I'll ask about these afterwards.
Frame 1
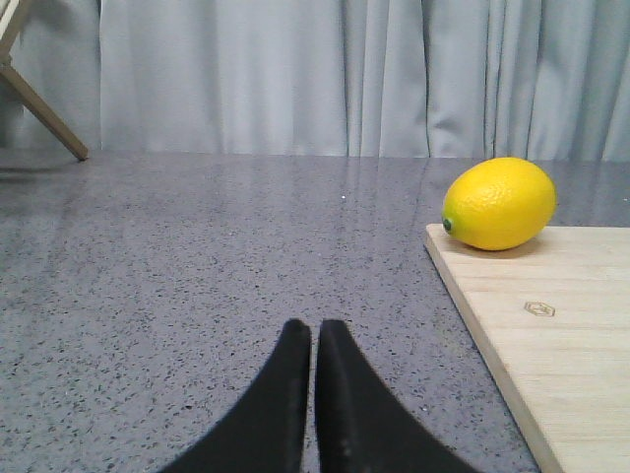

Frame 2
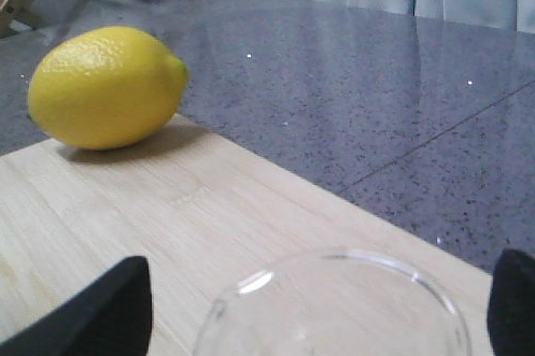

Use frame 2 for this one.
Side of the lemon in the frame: left.
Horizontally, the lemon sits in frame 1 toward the right.
